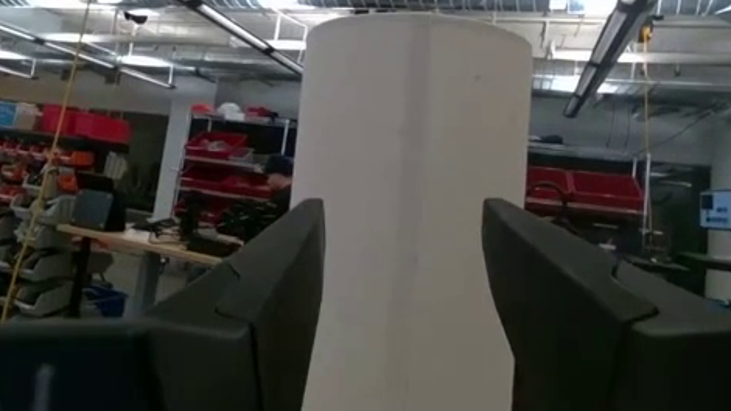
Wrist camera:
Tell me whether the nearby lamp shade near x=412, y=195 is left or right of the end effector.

Right.

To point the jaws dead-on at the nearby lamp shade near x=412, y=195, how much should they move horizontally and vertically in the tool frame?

1.8cm to the right, then 7.2cm down.

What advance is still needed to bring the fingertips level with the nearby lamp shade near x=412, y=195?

15.8cm.

